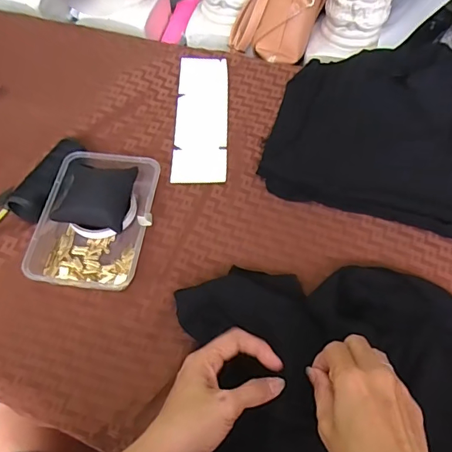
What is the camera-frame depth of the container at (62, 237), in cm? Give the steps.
Edge pixels: (114, 153), (70, 286)
Physical size parallel to the image plane ≈ 16.2 cm
Size in pixels = √((114 − 70)² + (286 − 153)²) = 140 px
Focal length ≈ 450 px
Distance = focal length × physical size ÷ size in pixels = 450 × 16.2 ÷ 140 = 52.1 cm
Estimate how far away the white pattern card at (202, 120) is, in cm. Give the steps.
Edge pixels: (201, 58), (198, 183)
Physical size parallel to the image plane ≈ 17.7 cm
Size in pixels = √((201 − 198)² + (183 − 58)²) = 125 px
Distance = focal length × physical size ÷ size in pixels = 450 × 17.7 ÷ 125 = 63.7 cm
